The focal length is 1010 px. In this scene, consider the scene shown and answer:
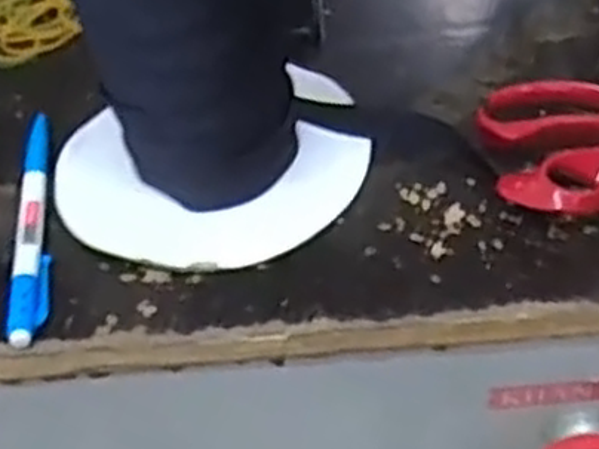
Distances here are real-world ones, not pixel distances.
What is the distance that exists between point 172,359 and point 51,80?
0.214m

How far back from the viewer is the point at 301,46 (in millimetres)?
522

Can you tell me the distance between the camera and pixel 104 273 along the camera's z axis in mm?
432

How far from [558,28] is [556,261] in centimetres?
16.2

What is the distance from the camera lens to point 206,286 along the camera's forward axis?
1.375ft

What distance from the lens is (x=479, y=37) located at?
0.514 meters

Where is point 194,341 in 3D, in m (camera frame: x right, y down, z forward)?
(-0.039, 0.046, 0.401)

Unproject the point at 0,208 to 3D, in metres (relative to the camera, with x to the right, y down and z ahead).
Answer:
(-0.128, -0.006, 0.471)

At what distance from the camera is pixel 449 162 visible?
45.0 centimetres

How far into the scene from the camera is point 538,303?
0.387 meters

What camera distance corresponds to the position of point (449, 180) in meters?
0.442

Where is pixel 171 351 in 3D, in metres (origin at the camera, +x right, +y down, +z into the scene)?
(-0.049, 0.050, 0.405)

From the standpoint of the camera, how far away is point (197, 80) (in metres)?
0.394

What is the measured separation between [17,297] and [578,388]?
23.4cm

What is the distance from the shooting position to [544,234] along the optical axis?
1.343ft
